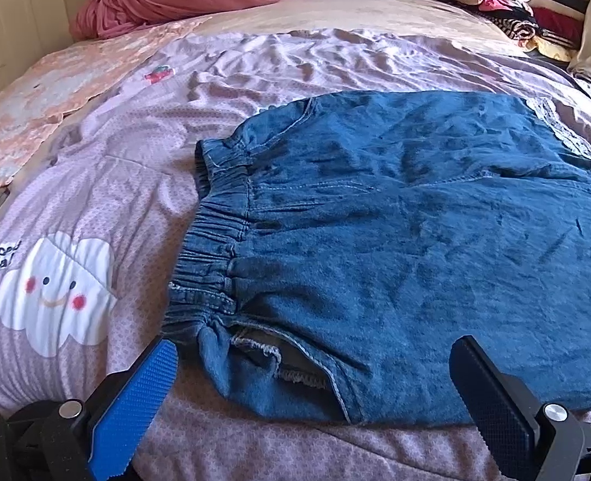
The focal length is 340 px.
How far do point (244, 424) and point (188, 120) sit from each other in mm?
323

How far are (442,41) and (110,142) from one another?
66.6 centimetres

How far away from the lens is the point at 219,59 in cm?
50.1

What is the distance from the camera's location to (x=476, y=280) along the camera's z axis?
19.0 centimetres

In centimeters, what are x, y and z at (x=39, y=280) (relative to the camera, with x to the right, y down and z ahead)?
(-21.8, 3.2, 22.3)

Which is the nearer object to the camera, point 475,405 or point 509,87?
point 475,405

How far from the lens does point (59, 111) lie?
0.47 meters

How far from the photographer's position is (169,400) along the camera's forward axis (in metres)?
0.17

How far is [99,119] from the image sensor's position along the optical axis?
0.38 m

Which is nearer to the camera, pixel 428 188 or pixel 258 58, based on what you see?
pixel 428 188

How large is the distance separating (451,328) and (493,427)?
11.1 cm

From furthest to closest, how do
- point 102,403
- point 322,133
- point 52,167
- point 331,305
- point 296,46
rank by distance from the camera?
point 296,46 → point 52,167 → point 322,133 → point 331,305 → point 102,403

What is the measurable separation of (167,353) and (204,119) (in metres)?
0.32

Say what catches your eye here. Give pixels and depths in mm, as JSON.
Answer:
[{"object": "gathered elastic waistband", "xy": [208, 256], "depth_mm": 197}, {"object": "lilac patterned quilt", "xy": [311, 60], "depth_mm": 494}]

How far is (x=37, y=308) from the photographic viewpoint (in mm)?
211

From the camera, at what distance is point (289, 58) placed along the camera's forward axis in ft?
1.65

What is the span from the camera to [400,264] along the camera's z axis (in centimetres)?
19.2

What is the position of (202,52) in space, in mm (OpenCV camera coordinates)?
(-184, -368, 565)
